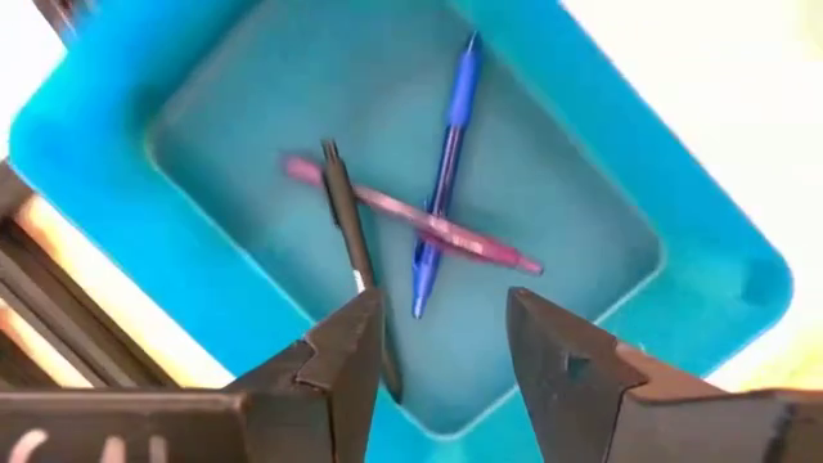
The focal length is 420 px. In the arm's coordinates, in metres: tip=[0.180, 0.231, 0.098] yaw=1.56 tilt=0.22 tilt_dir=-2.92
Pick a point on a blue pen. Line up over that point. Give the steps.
Blue pen: pixel (427, 252)
Spot straight below the gripper: (446, 246)
Offset right in the image ~ -0.010 m
Offset up in the image ~ -0.003 m
Image right, in the arm's axes = (cos(yaw), sin(yaw)) = (cos(1.56), sin(1.56)) = (0.011, 1.000)
Image up, in the arm's axes = (-sin(yaw), cos(yaw)) = (-1.000, 0.011)
Move = offset right * image right + offset up * image up = -0.010 * (0.011, 1.000) + (-0.003) * (-1.000, 0.011) = (0.003, -0.010) m
New position = tip + move = (0.180, 0.231) + (0.003, -0.010) = (0.183, 0.221) m
Distance to move = sqrt(0.003**2 + (-0.010)**2) = 0.010 m
Lined up to begin with (within 0.02 m)? 0.010 < 0.02, so yes
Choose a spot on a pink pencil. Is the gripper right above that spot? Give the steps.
Pink pencil: pixel (458, 239)
Spot straight below the gripper: (446, 246)
Offset right in the image ~ 0.005 m
Offset up in the image ~ 0.004 m
Image right, in the arm's axes = (cos(yaw), sin(yaw)) = (cos(1.56), sin(1.56)) = (0.011, 1.000)
Image up, in the arm's axes = (-sin(yaw), cos(yaw)) = (-1.000, 0.011)
Move = offset right * image right + offset up * image up = 0.005 * (0.011, 1.000) + 0.004 * (-1.000, 0.011) = (-0.004, 0.005) m
New position = tip + move = (0.180, 0.231) + (-0.004, 0.005) = (0.176, 0.236) m
Distance to move = sqrt((-0.004)**2 + 0.005**2) = 0.006 m
Lined up (within 0.02 m)? 0.006 < 0.02, so yes
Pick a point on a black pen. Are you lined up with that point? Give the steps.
Black pen: pixel (336, 175)
Spot straight below the gripper: (446, 246)
Offset right in the image ~ -0.054 m
Offset up in the image ~ 0.036 m
Image right, in the arm's axes = (cos(yaw), sin(yaw)) = (cos(1.56), sin(1.56)) = (0.011, 1.000)
Image up, in the arm's axes = (-sin(yaw), cos(yaw)) = (-1.000, 0.011)
Move = offset right * image right + offset up * image up = -0.054 * (0.011, 1.000) + 0.036 * (-1.000, 0.011) = (-0.037, -0.054) m
New position = tip + move = (0.180, 0.231) + (-0.037, -0.054) = (0.143, 0.177) m
Distance to move = sqrt((-0.037)**2 + (-0.054)**2) = 0.065 m
Lined up (within 0.02 m)? 0.065 >= 0.02, so no
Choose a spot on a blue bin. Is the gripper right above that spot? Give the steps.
Blue bin: pixel (196, 88)
Spot straight below the gripper: (446, 246)
Offset right in the image ~ -0.127 m
Offset up in the image ~ 0.081 m
Image right, in the arm's axes = (cos(yaw), sin(yaw)) = (cos(1.56), sin(1.56)) = (0.011, 1.000)
Image up, in the arm's axes = (-sin(yaw), cos(yaw)) = (-1.000, 0.011)
Move = offset right * image right + offset up * image up = -0.127 * (0.011, 1.000) + 0.081 * (-1.000, 0.011) = (-0.082, -0.126) m
New position = tip + move = (0.180, 0.231) + (-0.082, -0.126) = (0.098, 0.105) m
Distance to move = sqrt((-0.082)**2 + (-0.126)**2) = 0.150 m
Lined up (within 0.02 m)? 0.150 >= 0.02, so no
